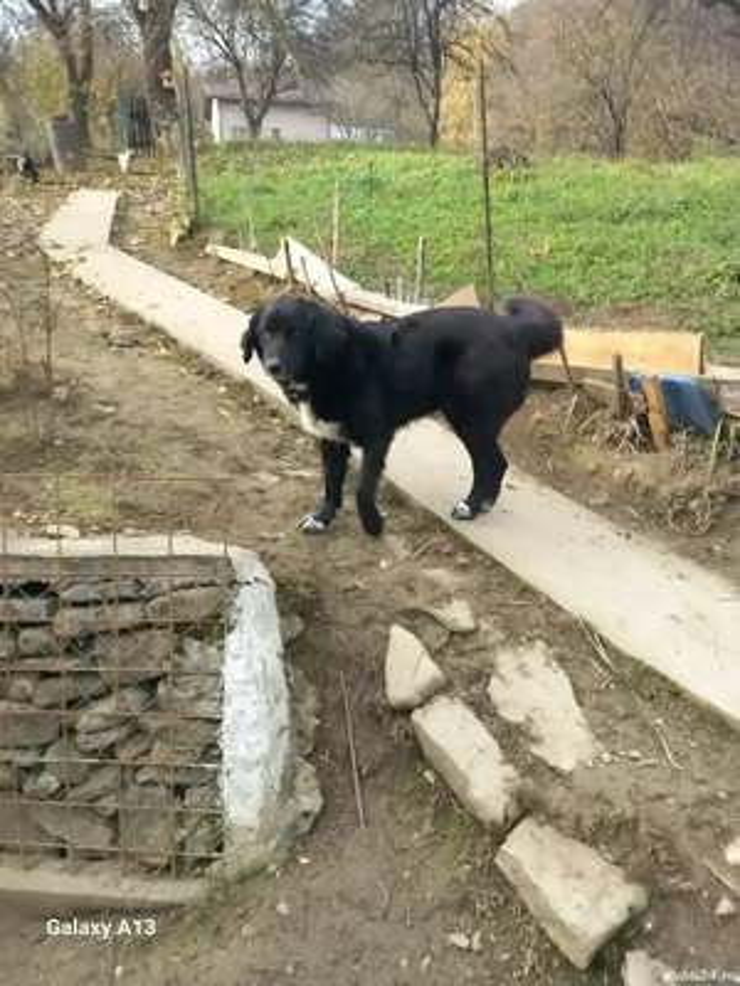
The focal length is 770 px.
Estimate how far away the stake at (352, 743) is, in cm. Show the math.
Edge pixels: (342, 673), (362, 830)
Actual span ~ 35.9 cm
Span in pixels = sqrt((362 - 342)**2 + (830 - 673)**2) = 158 px
Distance = focal length * actual span / span in pixels = 770 * 35.9 / 158 = 175.0 cm
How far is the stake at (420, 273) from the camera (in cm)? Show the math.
Edge pixels: (422, 235), (418, 303)
Actual span ~ 36.1 cm
Span in pixels = sqrt((422 - 418)**2 + (303 - 235)**2) = 68 px
Distance = focal length * actual span / span in pixels = 770 * 36.1 / 68 = 408.8 cm
